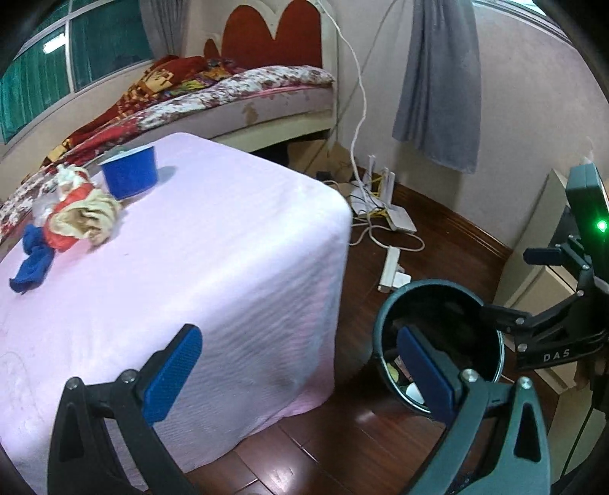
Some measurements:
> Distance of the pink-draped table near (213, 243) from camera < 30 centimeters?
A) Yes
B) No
A) Yes
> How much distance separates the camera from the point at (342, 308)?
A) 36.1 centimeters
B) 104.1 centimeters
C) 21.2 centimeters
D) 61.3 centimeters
D) 61.3 centimeters
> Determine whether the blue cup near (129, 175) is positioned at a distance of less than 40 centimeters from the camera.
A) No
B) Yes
B) Yes
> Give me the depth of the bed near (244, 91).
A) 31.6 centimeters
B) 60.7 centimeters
B) 60.7 centimeters
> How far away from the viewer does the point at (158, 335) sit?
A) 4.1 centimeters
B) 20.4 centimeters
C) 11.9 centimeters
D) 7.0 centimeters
C) 11.9 centimeters
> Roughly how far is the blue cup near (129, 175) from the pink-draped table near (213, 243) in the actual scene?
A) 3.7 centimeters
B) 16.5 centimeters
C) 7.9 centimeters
B) 16.5 centimeters
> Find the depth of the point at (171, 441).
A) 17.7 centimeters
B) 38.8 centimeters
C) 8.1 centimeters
A) 17.7 centimeters
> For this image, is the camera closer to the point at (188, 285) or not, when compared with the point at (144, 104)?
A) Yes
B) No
A) Yes
